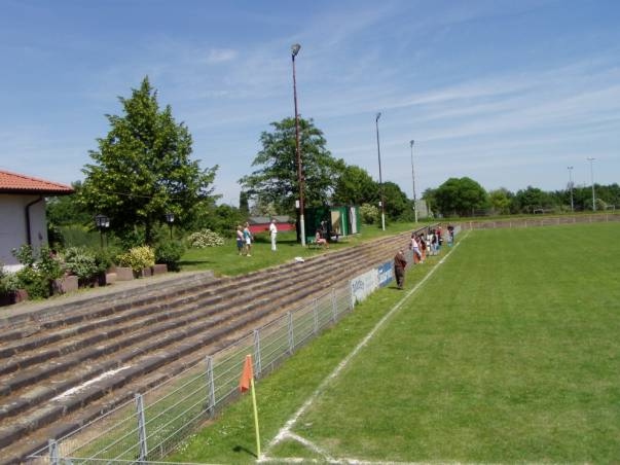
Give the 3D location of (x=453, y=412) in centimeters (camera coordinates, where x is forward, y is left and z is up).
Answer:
(863, -214, -266)

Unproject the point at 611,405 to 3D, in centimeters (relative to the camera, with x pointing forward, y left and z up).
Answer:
(848, -439, -253)

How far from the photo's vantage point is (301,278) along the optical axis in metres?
23.2

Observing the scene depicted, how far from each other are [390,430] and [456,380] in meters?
2.64

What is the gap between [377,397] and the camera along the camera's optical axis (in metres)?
9.57

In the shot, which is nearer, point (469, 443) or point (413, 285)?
point (469, 443)

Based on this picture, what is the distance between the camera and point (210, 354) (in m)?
12.6

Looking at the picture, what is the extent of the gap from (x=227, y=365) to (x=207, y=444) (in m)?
3.05

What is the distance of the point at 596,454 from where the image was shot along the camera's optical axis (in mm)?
6910

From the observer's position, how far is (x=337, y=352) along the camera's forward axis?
516 inches

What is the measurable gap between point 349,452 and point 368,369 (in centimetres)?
395

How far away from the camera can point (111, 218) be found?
21500mm

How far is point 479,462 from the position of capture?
6906 mm

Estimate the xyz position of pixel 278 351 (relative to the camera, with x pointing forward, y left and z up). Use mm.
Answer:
(12477, 684, -2549)

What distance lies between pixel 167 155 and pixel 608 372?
16.4m

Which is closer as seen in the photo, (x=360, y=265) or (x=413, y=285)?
(x=413, y=285)

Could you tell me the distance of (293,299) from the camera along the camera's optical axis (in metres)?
20.1

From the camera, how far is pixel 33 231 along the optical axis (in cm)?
1702

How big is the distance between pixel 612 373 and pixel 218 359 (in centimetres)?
744

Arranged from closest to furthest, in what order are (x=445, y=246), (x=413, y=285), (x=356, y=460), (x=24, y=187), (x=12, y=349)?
(x=356, y=460) < (x=12, y=349) < (x=24, y=187) < (x=413, y=285) < (x=445, y=246)

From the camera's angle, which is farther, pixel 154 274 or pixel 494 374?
pixel 154 274

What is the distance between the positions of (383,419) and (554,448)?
7.81ft

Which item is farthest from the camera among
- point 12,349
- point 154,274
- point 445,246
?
point 445,246
